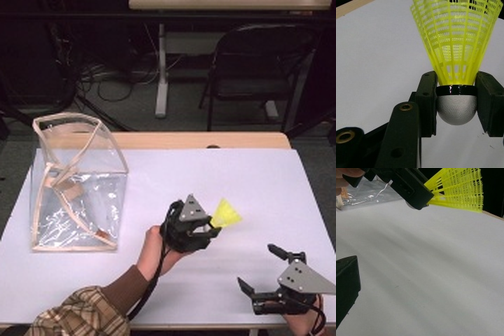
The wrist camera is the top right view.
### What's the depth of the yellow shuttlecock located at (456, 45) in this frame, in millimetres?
77 millimetres.

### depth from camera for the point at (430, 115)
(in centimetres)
7.7 centimetres.

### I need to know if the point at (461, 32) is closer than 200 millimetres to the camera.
Yes.

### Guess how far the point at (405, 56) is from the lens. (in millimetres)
268 millimetres.

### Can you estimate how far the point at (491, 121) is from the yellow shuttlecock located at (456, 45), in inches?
1.7 inches.

